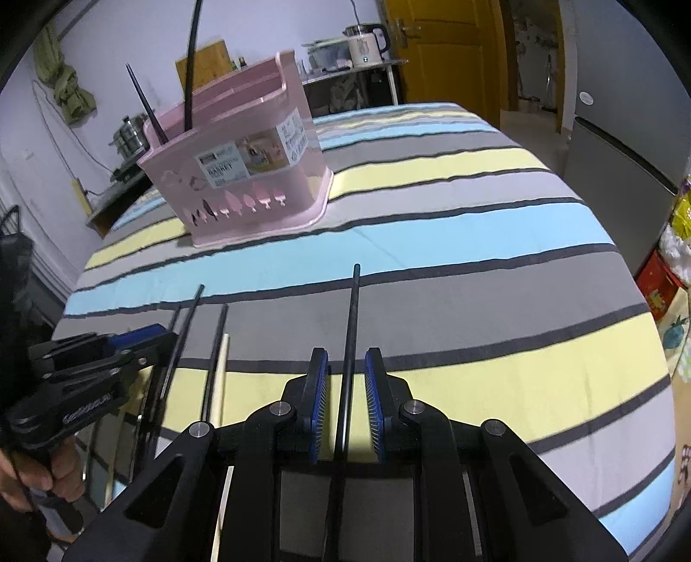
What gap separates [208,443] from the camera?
0.193ft

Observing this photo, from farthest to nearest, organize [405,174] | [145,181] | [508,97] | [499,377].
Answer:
[508,97] → [145,181] → [405,174] → [499,377]

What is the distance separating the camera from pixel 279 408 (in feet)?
0.249

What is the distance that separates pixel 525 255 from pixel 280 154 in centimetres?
17.3

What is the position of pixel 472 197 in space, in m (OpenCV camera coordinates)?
(0.098, -0.070, 0.176)

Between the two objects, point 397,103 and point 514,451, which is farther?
point 397,103

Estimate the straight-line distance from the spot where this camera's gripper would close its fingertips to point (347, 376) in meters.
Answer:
0.007

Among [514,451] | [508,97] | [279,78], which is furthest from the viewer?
[508,97]

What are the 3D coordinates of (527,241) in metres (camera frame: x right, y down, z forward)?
(0.118, -0.031, 0.138)

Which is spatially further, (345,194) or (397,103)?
(397,103)

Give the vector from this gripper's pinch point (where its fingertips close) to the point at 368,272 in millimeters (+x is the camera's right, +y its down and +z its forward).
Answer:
(14, -47, 31)

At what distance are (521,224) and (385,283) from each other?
0.345 feet

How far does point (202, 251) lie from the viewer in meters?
0.222

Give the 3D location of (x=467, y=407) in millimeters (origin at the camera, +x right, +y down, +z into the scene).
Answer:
(55, 52, 101)

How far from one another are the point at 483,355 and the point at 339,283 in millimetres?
92

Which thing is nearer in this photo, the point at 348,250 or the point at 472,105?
the point at 348,250

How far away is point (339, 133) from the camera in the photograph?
330mm

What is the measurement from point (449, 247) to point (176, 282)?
224 millimetres

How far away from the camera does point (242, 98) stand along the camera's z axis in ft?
0.521

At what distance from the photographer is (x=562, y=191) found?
153 millimetres

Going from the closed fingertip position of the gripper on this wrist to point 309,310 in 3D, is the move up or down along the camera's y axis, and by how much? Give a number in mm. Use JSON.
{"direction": "up", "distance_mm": 25}

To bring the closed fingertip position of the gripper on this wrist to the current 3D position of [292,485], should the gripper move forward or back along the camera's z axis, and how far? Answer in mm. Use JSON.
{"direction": "back", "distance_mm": 32}

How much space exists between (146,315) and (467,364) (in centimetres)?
25.2

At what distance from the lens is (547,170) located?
6.85 inches

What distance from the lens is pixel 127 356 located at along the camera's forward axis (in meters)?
0.118

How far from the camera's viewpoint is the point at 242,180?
18.0 cm

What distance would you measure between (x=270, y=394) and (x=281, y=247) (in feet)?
0.360
